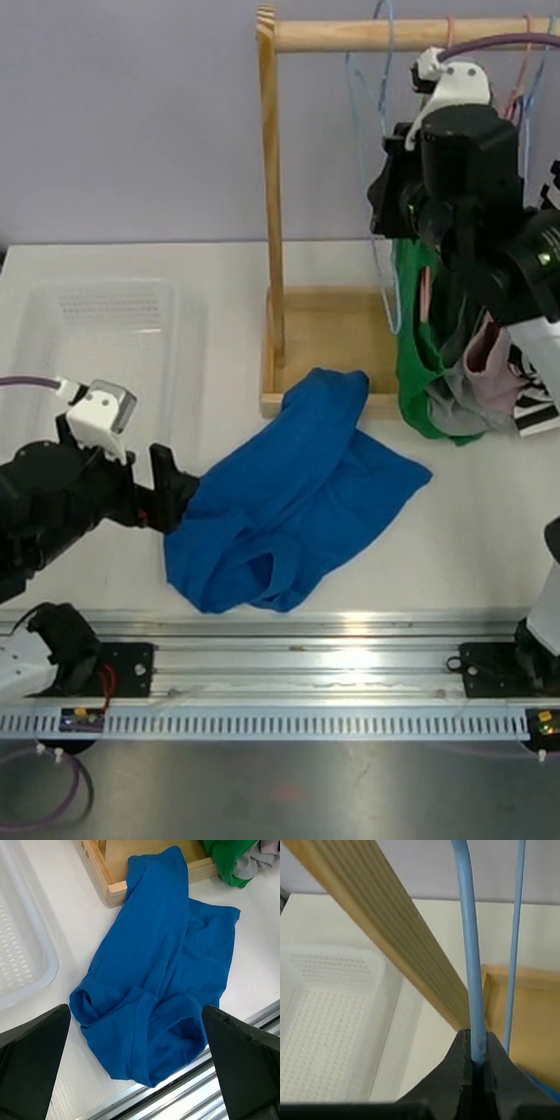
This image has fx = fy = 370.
* **the spot at pixel (545,884) depth (from camera):** 62.5 cm
* **the spot at pixel (526,936) depth from viewpoint:** 66.0 cm
* **d(the spot at pixel (526,936), the spot at pixel (370,975)):** 28.6 cm
